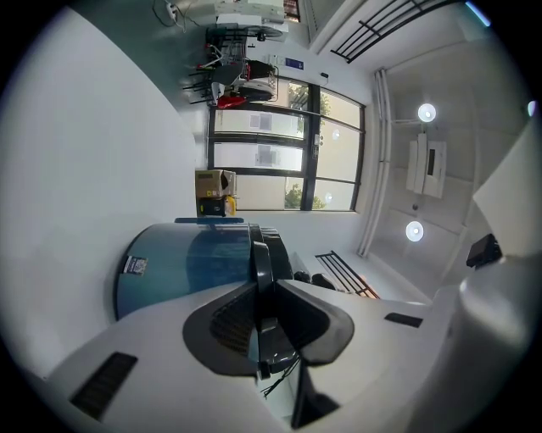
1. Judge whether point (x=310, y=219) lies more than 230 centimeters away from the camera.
Yes.
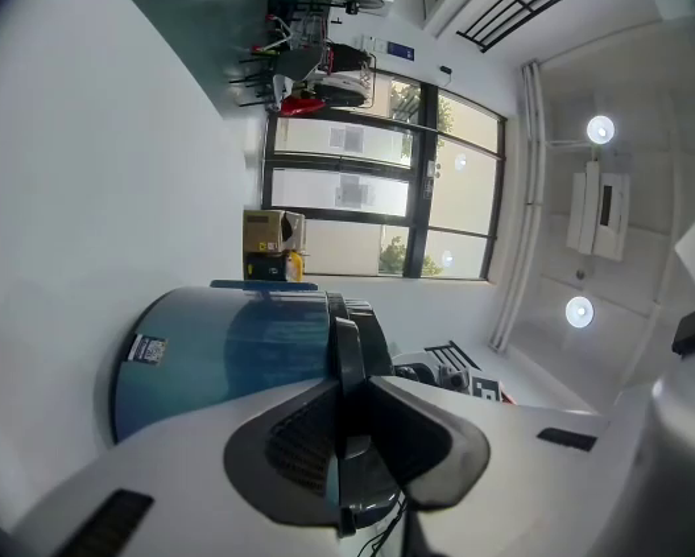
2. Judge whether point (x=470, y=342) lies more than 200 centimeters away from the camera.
Yes.
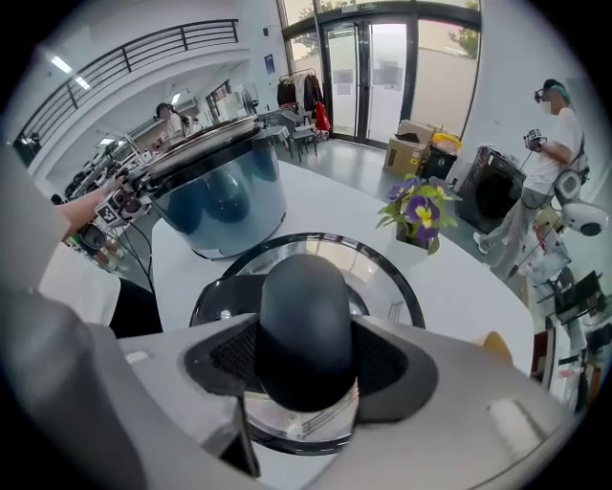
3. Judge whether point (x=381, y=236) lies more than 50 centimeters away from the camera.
No.
